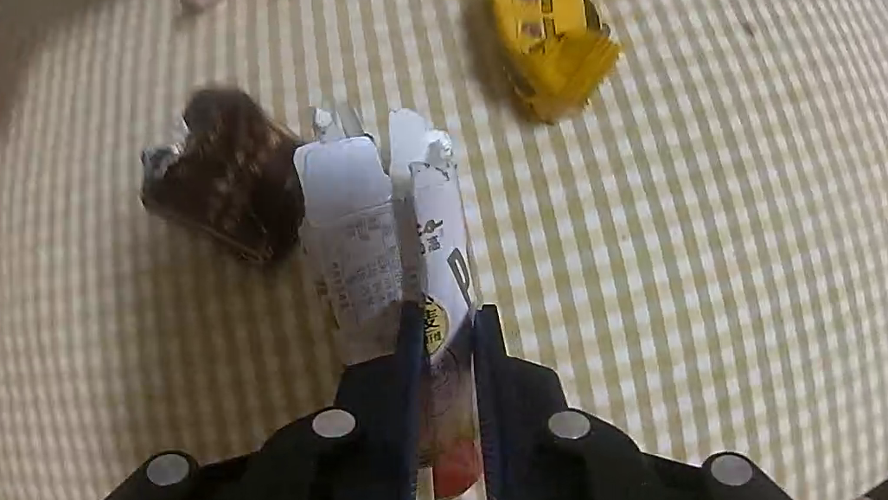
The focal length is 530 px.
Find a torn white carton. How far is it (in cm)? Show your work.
Location: (384, 233)
Endpoints: (300, 241), (396, 229)
Size in the image = √((396 − 300)² + (241 − 229)²) = 97 px
Physical size ≈ 2.2 cm
Depth = focal length × physical size / size in the image = 530 × 2.2 / 97 = 12.0 cm
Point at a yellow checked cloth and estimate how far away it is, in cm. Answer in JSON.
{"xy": [704, 173], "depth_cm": 18.9}
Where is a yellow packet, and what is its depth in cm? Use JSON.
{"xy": [548, 35], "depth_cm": 17.6}
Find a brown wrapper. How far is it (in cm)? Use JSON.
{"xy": [233, 177], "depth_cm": 16.8}
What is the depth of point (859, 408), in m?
0.16
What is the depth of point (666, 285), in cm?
17.8
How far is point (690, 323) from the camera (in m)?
0.17
